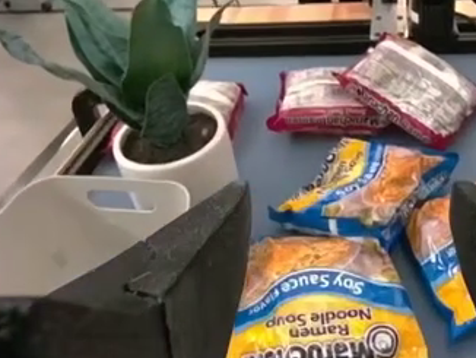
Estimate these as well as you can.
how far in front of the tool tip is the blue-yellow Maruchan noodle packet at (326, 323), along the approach The blue-yellow Maruchan noodle packet at (326, 323): 14.1 cm.
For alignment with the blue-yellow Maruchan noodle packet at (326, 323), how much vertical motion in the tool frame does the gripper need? Around 16.9 cm down, I think.
